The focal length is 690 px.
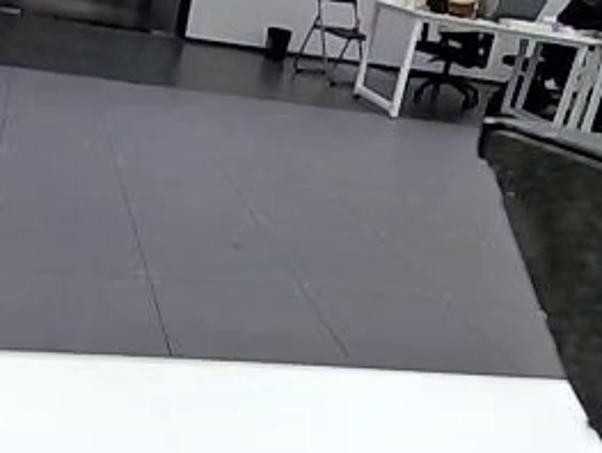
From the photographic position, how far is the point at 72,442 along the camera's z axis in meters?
0.379

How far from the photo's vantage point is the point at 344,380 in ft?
1.640

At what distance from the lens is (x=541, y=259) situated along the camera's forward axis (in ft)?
0.301

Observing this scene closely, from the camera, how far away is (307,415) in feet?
1.502

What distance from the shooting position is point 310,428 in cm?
44.7

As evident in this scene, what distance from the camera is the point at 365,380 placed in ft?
1.661

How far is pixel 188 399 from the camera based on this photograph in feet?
1.437

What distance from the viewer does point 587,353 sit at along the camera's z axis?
0.280 feet

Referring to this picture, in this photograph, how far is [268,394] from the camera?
46.2 centimetres
